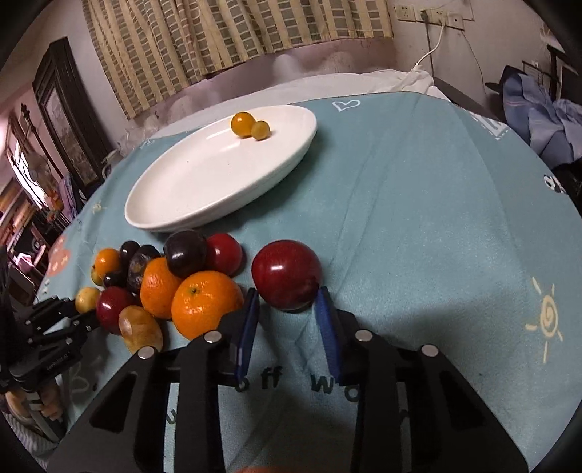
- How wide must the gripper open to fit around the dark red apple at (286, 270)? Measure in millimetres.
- It's about 36 mm across.
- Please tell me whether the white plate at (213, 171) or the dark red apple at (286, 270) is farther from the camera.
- The white plate is further.
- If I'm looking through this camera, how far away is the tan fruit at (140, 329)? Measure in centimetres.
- I'd say 11.3 cm.
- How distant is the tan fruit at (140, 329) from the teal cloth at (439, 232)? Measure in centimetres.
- Somewhere around 19.8 cm.
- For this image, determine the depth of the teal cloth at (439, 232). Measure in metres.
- It's 0.114 m away.
